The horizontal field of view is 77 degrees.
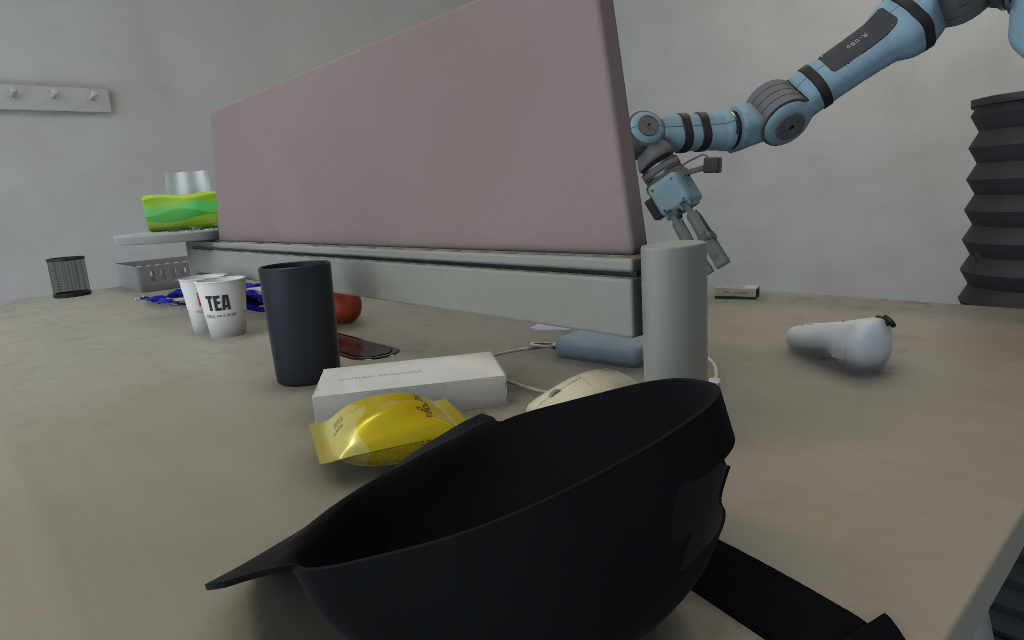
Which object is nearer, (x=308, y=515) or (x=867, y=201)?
(x=308, y=515)

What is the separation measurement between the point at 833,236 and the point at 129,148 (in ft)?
9.784

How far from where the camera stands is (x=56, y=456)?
0.523 meters

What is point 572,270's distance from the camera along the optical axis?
0.493 m

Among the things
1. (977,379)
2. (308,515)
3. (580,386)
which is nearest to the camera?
(308,515)

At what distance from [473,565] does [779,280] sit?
308.9cm

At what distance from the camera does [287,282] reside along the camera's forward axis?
650 millimetres

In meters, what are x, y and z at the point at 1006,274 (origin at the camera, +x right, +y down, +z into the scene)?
(0.655, -0.060, 0.853)

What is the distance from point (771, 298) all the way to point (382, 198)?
0.622 meters

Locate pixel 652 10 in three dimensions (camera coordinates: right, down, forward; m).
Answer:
(0.708, -1.560, 3.246)

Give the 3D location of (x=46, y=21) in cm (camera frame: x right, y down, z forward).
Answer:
(-174.5, -111.9, 241.5)

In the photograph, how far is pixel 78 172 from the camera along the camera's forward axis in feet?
8.298

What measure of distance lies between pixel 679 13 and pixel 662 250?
3.160 metres

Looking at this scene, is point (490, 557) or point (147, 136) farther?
point (147, 136)

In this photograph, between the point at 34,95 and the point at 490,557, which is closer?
the point at 490,557

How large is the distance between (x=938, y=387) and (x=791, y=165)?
8.516ft

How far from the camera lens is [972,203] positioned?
90.0 centimetres

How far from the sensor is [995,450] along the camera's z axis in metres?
0.421

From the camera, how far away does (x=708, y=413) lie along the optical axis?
225mm

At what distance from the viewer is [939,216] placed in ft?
8.158

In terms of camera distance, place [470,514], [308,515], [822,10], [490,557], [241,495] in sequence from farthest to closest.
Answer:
[822,10] → [241,495] → [308,515] → [470,514] → [490,557]

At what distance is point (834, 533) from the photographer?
337mm

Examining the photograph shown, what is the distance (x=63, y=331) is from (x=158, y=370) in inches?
18.74
